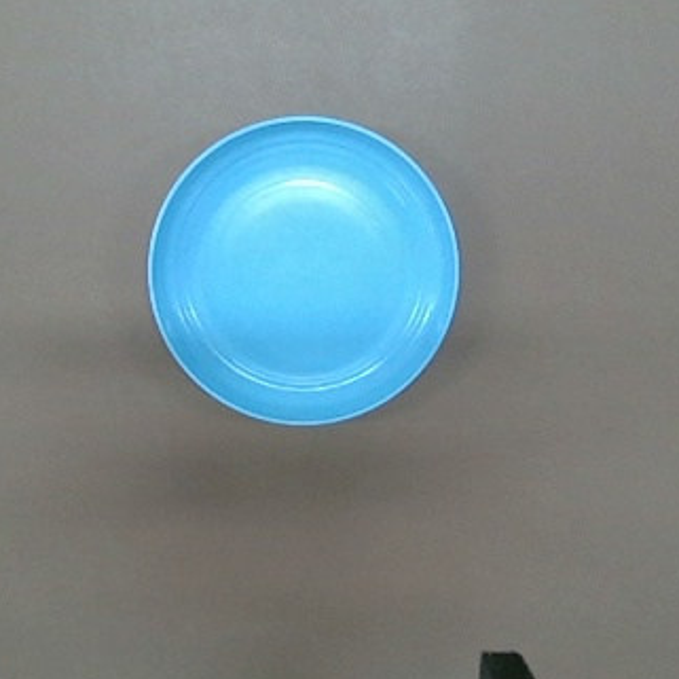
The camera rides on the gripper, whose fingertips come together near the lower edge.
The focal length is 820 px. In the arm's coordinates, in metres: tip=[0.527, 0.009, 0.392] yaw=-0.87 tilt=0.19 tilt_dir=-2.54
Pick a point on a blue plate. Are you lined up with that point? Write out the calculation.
Blue plate: pixel (305, 267)
Going straight down, the gripper lands at: (286, 295)
Gap right in the image ≈ 0.013 m
Gap up in the image ≈ 0.019 m
Image right, in the arm's axes = (cos(yaw), sin(yaw)) = (cos(-0.87), sin(-0.87)) = (0.645, -0.764)
Image up, in the arm's axes = (-sin(yaw), cos(yaw)) = (0.764, 0.645)
Move = gap right * image right + gap up * image up = 0.013 * (0.645, -0.764) + 0.019 * (0.764, 0.645) = (0.023, 0.002) m
Target = tip + move = (0.527, 0.009) + (0.023, 0.002) = (0.550, 0.011) m
Length of the move = sqrt(0.023^2 + 0.002^2) = 0.023 m
Lined up (within 0.02 m)? 0.023 >= 0.02, so no
